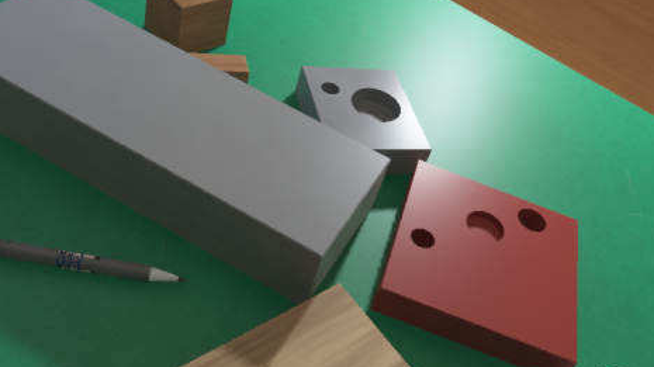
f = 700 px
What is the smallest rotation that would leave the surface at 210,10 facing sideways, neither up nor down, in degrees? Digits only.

0

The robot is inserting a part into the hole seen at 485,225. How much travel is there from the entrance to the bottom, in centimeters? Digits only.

0.6

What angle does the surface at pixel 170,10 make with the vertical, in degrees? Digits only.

1

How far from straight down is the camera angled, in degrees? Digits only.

46

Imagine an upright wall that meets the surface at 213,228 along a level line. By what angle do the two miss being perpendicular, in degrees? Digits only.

90

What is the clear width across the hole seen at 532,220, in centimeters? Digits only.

1.9

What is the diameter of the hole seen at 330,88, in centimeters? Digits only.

1.3

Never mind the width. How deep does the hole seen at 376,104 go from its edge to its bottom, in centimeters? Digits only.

1.1

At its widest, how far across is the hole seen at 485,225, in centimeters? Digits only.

2.5

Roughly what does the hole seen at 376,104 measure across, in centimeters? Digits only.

3.6

